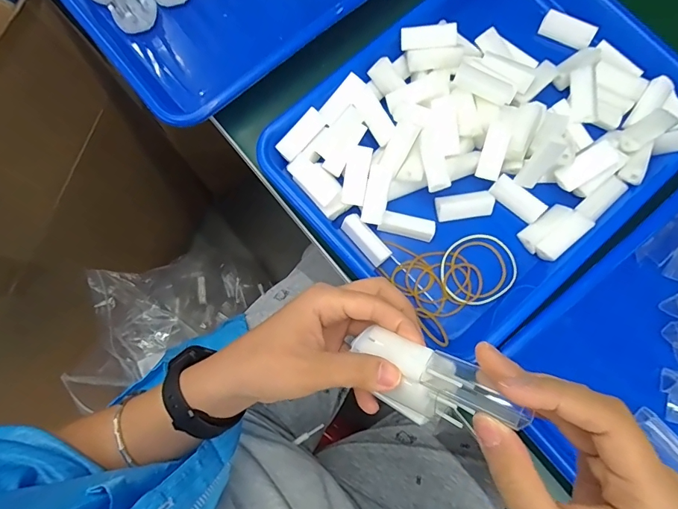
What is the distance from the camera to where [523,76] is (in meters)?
0.347

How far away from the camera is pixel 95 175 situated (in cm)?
61.9

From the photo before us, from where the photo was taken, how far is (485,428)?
0.194 m

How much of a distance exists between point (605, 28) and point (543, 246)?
20.6 centimetres

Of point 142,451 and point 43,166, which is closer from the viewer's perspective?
point 142,451

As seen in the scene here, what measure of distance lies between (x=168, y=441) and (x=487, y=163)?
0.315 m

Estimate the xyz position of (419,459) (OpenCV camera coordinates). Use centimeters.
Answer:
(9.6, 24.3, 49.8)

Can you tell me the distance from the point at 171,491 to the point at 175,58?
358 mm

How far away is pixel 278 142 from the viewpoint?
346mm

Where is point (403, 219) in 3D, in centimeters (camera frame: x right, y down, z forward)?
(5.2, -2.9, 33.7)

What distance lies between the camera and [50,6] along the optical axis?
47.5cm

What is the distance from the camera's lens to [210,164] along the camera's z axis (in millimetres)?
890

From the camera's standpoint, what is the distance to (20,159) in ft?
1.669

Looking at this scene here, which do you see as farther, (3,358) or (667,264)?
(3,358)

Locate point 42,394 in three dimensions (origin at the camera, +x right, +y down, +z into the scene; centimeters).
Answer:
(-44.9, 21.2, 63.6)

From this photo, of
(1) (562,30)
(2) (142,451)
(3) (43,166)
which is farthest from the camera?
(3) (43,166)

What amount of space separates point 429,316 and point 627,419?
17.3 cm

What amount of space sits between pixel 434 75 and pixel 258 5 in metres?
0.181

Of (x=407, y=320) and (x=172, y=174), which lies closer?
(x=407, y=320)

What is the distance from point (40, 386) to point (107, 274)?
0.190 m

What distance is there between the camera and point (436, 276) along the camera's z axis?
0.344m

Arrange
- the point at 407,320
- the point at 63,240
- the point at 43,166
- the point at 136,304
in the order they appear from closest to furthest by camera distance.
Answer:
the point at 407,320
the point at 43,166
the point at 63,240
the point at 136,304

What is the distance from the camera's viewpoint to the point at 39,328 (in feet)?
2.001
